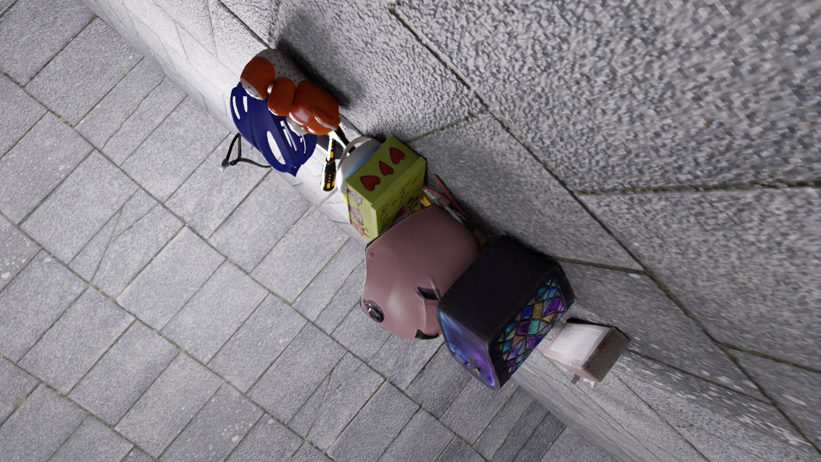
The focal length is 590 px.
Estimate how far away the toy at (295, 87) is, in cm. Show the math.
Opposite edges: (250, 60), (335, 130)
True size ≈ 18.4 cm
Size in pixels = √((335 - 250)² + (130 - 60)²) = 110 px
Distance = focal length × true size / size in pixels = 590 × 18.4 / 110 = 98.7 cm
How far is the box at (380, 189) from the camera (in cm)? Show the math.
Opposite edges: (351, 225), (420, 156)
True size ≈ 16.9 cm
Size in pixels = √((420 - 351)² + (225 - 156)²) = 98 px
Distance = focal length × true size / size in pixels = 590 × 16.9 / 98 = 101.7 cm
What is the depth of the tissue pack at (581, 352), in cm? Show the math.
Opposite edges: (615, 327), (572, 382)
True size ≈ 12.3 cm
Size in pixels = √((615 - 572)² + (382 - 327)²) = 70 px
Distance = focal length × true size / size in pixels = 590 × 12.3 / 70 = 103.7 cm
